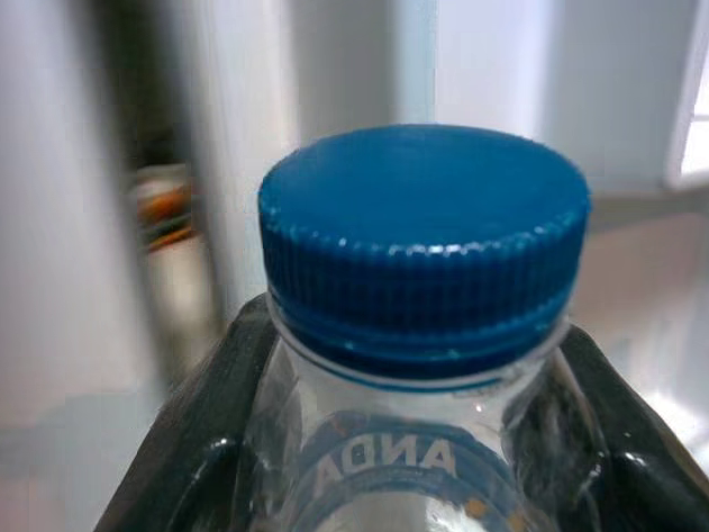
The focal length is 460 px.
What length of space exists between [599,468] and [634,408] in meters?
0.01

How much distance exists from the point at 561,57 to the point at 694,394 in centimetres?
33.8

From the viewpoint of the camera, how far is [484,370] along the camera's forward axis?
63 millimetres

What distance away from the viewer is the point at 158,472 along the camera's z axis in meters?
0.06

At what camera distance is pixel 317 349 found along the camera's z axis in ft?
0.21

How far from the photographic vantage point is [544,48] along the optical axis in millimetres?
252

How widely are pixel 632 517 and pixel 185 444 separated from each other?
0.06m

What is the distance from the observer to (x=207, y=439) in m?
0.06

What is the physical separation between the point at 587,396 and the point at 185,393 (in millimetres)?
58

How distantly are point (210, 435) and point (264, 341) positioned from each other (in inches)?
0.63

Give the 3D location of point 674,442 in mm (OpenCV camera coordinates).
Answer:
(45, 25, 64)

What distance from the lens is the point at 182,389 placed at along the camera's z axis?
0.07m

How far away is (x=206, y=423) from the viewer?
62 millimetres

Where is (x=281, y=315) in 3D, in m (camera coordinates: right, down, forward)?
(-0.011, 0.007, 0.067)

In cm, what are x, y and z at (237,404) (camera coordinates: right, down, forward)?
(-1.6, 1.9, 6.3)

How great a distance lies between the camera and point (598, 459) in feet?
0.20

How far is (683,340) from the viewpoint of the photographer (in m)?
0.40
